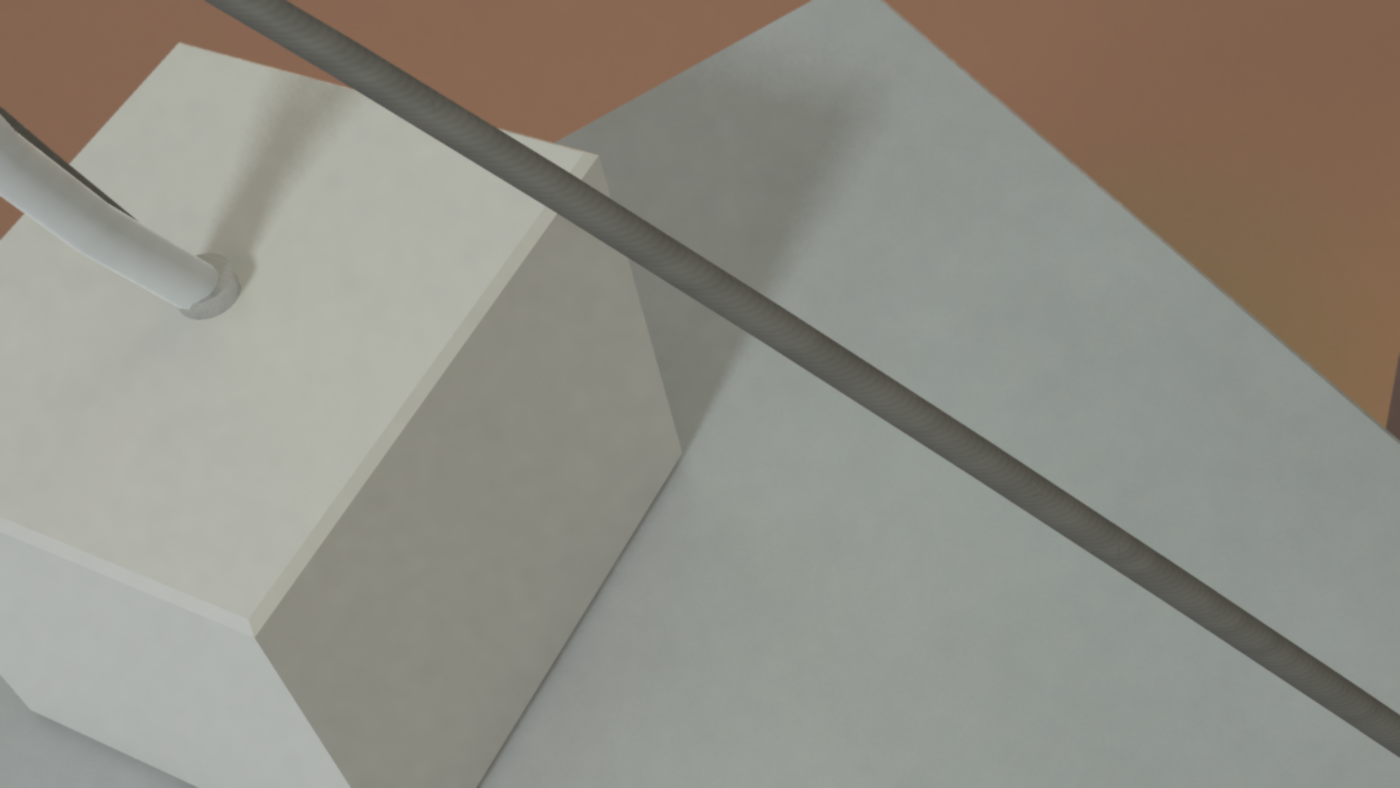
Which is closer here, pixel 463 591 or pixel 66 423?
pixel 66 423

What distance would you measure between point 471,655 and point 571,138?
19.8 centimetres

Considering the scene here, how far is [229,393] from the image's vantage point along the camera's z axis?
38.6 cm

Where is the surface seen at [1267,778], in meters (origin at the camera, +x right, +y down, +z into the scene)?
(0.120, 0.081, 0.419)

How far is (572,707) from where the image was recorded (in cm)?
45.7

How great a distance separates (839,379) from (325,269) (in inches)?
7.59

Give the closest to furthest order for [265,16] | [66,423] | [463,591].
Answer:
[265,16], [66,423], [463,591]

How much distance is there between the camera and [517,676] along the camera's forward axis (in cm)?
44.8

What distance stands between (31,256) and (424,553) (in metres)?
0.108

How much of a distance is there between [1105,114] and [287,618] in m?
1.296

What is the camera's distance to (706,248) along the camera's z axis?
53.9 cm

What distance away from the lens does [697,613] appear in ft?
1.532

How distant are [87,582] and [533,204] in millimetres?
114

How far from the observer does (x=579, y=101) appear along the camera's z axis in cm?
167.3

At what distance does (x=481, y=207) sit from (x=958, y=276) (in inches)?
6.25

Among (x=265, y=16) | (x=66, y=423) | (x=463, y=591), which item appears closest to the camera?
(x=265, y=16)

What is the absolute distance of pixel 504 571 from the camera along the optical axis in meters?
0.428

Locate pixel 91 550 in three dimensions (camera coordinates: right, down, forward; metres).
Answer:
(-0.113, 0.029, 0.367)

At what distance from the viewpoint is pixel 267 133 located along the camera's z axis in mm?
431

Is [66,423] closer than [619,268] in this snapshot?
Yes

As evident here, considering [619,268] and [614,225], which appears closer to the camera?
[614,225]

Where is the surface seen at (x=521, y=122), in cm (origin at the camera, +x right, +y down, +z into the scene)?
(-15.0, -22.8, 166.8)

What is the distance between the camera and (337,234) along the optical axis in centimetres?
40.8
